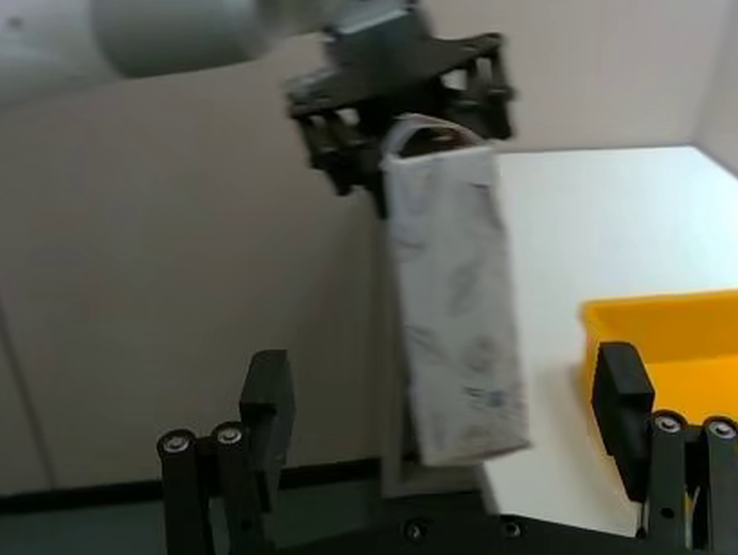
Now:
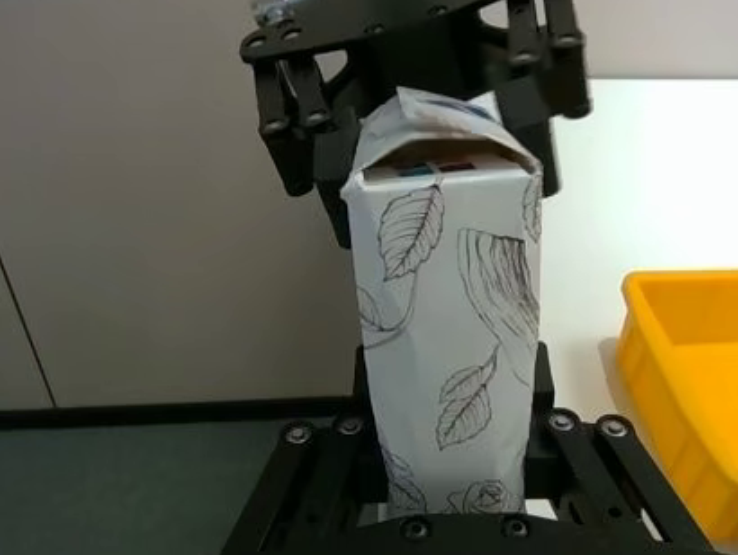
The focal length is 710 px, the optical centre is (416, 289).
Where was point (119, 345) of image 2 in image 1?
[118, 421]
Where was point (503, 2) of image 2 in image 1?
[459, 72]
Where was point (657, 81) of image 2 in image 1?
[603, 150]
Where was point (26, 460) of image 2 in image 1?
[24, 543]
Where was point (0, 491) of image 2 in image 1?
out of view
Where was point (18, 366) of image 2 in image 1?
[19, 449]
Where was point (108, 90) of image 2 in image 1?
[113, 181]
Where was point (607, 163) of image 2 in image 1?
[563, 219]
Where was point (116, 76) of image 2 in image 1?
[119, 167]
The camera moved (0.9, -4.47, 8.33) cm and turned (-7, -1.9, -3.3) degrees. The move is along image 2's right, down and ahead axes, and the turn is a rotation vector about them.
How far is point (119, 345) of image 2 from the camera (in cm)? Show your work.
In image 1: (118, 421)
Lens distortion: small
With the camera's turn undone = (118, 421) rotated by (7, 1.9, 3.3) degrees = (145, 316)
Parallax in y = 316 - 345 = -29 px
Pixels from centre = 316 - 289 = 27 px
Depth = (focal length · move down - pixels from centre · move ahead) / parallax = (710 · (-4.47) - 27 · 8.33) / (-29) = (-3173.7 - 224.91) / (-29) = -3398.61 / (-29) = 117.2 cm
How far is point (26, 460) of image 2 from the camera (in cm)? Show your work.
In image 1: (24, 543)
Lens distortion: small
With the camera's turn undone = (24, 543) rotated by (7, 1.9, 3.3) degrees = (56, 425)
Parallax in y = 425 - 460 = -35 px
Pixels from centre = 425 - 289 = 136 px
Depth = (focal length · move down - pixels from centre · move ahead) / parallax = (710 · (-4.47) - 136 · 8.33) / (-35) = (-3173.7 - 1132.88) / (-35) = -4306.58 / (-35) = 123.0 cm
